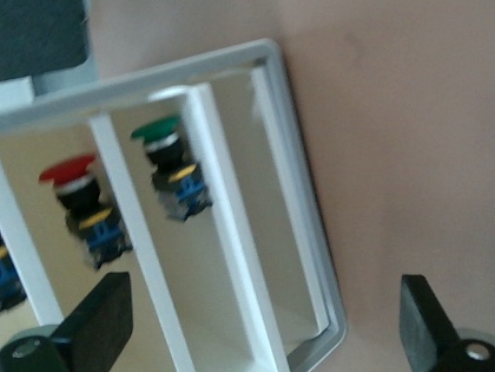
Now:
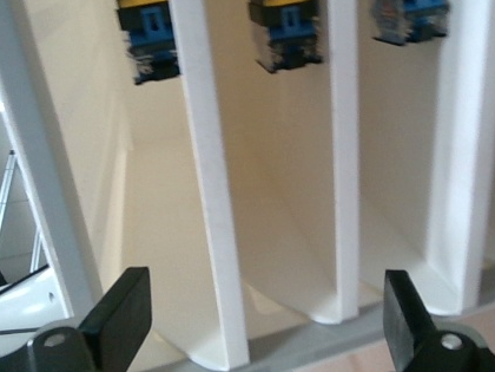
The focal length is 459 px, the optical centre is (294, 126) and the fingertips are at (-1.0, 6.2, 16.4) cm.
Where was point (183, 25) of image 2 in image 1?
[21, 261]
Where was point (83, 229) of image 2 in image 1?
out of view
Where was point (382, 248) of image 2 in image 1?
[225, 365]
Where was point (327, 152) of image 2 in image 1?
[152, 312]
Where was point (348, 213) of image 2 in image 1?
[180, 350]
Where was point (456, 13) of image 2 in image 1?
[211, 189]
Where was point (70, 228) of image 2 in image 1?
out of view
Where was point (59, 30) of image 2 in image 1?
out of view
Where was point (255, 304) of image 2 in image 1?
out of view
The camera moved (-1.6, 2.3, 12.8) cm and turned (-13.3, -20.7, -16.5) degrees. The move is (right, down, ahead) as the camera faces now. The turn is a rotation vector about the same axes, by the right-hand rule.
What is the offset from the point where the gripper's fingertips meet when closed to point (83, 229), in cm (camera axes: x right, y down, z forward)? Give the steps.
In image 1: out of view, so can't triangulate
Estimated depth ≈ 19.6 cm
Right of the camera = (x − centre x) × depth / focal length = (83 − 294) × 19.6 / 459 = -9.0 cm
Down from the camera = (y − centre y) × depth / focal length = (229 − 126) × 19.6 / 459 = 4.4 cm
From the fingertips = (right, down, depth) − fingertips = (-9.0, 4.4, 19.6) − (-1.0, 6.2, 16.4) = (-8.0, -1.8, 3.2) cm
Between the fingers? no
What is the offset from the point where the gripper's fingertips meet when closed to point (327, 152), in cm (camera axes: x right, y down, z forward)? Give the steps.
In image 1: (152, 312)
Lens distortion: small
With the camera's turn undone = (152, 312) rotated by (13.3, 20.7, 16.5) degrees = (296, 171)
Parallax in x = 296 − 327 = -31 px
Pixels from centre = 296 − 294 = 2 px
Depth = (focal length × move right − pixels from centre × move ahead) / parallax = (459 × (-1.6) − 2 × 12.8) / (-31) = (-734.4 − 25.6) / (-31) = -760 / (-31) = 24.5 cm
Right of the camera = (x − centre x) × depth / focal length = (327 − 294) × 24.5 / 459 = 1.8 cm
Down from the camera = (y − centre y) × depth / focal length = (152 − 126) × 24.5 / 459 = 1.4 cm
From the fingertips = (right, down, depth) − fingertips = (1.8, 1.4, 24.5) − (-1.0, 6.2, 16.4) = (2.8, -4.8, 8.1) cm
Between the fingers? no
